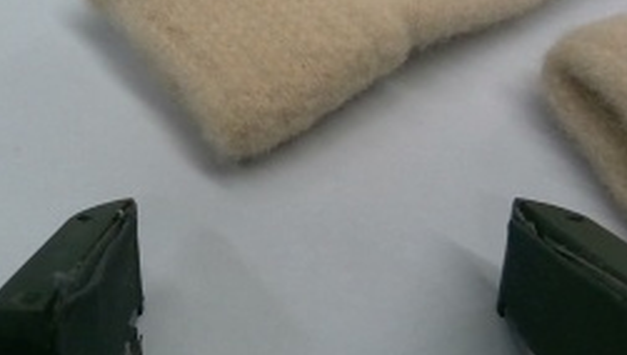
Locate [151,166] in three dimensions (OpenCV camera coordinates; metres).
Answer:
(-0.037, -0.003, 0.122)

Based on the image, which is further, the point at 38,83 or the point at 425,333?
the point at 38,83

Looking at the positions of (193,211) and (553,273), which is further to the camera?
(193,211)

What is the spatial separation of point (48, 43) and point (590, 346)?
138mm

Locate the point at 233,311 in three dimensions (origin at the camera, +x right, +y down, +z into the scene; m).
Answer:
(-0.016, 0.026, 0.105)

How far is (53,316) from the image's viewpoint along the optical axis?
5.9 cm

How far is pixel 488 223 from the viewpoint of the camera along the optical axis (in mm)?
119

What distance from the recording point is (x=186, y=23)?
0.400 feet

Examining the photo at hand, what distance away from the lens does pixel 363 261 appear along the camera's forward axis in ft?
0.369

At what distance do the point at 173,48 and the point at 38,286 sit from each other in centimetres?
7.1

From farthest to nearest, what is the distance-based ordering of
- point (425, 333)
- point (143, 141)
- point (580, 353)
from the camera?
point (143, 141), point (425, 333), point (580, 353)

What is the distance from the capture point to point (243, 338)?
10.2 centimetres

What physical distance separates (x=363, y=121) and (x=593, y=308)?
0.237ft

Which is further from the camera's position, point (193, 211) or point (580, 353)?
point (193, 211)

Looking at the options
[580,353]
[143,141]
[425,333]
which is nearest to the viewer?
[580,353]

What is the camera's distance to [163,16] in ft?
0.402

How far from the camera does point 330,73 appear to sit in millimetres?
122

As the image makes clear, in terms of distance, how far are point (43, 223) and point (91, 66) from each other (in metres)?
0.046

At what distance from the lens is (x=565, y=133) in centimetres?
13.4

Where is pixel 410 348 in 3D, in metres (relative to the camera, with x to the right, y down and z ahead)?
(0.018, 0.033, 0.103)

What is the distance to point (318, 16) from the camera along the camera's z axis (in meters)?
0.127

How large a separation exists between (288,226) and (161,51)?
4.8 cm
